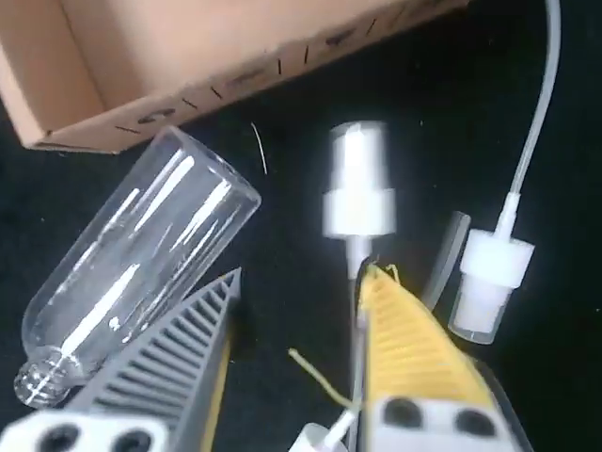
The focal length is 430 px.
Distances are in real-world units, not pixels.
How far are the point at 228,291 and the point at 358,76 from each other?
4.12 inches

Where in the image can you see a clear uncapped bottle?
(132,273)

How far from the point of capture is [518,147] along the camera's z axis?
6.78 inches

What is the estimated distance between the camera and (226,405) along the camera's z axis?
18.9 cm

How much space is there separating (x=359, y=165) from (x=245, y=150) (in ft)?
0.16

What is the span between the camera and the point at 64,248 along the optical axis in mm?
186

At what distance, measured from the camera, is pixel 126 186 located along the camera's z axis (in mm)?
174

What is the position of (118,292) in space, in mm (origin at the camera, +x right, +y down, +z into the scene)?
(-64, 27, 159)

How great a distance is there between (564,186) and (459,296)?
6.1 cm

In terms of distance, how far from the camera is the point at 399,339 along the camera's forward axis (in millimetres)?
100

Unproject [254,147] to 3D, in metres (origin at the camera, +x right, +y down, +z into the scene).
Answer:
(-0.015, -0.030, 0.178)

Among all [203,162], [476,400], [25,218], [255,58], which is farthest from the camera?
[25,218]

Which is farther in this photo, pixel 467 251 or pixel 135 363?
pixel 467 251

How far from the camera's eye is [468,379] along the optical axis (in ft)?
0.28

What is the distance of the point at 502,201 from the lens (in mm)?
174

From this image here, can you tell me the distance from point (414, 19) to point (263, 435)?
18.1cm

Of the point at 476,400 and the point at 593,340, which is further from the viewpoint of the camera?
the point at 593,340

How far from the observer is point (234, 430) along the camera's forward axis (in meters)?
0.19
